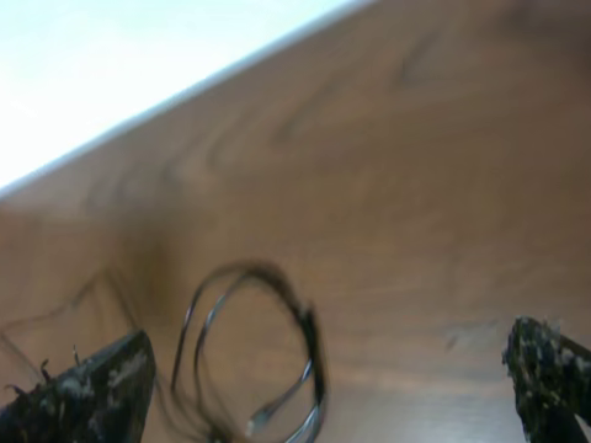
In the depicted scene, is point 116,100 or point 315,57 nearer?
point 315,57

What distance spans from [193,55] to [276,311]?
29.5 centimetres

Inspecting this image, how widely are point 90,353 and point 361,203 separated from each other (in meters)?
0.472

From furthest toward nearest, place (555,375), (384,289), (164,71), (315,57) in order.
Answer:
1. (164,71)
2. (315,57)
3. (384,289)
4. (555,375)

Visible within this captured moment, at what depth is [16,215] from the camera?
0.828 meters

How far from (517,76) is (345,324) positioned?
0.235m

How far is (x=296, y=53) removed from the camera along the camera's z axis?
1.365ft

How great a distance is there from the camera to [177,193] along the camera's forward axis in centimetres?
50.9

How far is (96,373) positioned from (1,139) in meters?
0.730

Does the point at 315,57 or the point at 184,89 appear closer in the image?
the point at 315,57

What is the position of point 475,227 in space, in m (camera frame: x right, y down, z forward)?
(0.132, 0.004, 0.285)

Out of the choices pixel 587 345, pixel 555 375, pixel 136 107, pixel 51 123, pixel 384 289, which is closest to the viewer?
pixel 555 375

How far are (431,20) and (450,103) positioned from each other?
79mm

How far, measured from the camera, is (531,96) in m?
0.272

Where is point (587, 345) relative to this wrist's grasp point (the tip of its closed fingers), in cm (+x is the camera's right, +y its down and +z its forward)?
(17.5, 4.2, 14.0)

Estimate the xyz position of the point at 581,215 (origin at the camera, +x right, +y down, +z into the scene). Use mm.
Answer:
(185, -4, 245)

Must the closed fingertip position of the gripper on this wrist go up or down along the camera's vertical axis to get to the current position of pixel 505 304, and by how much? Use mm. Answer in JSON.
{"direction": "down", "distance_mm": 23}

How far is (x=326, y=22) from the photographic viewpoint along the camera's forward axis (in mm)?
396

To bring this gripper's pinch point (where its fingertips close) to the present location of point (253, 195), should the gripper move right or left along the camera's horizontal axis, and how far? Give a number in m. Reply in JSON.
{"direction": "left", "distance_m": 0.050}

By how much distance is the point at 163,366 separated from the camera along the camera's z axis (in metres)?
0.485

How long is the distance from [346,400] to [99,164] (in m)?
0.527

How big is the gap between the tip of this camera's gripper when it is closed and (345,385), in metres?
0.263

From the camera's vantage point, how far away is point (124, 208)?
57.9cm

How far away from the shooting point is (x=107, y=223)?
60.6cm

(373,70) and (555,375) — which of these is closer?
(555,375)

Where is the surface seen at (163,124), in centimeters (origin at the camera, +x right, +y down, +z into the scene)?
(-17.8, -13.0, 54.9)

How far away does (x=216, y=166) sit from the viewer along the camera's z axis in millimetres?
471
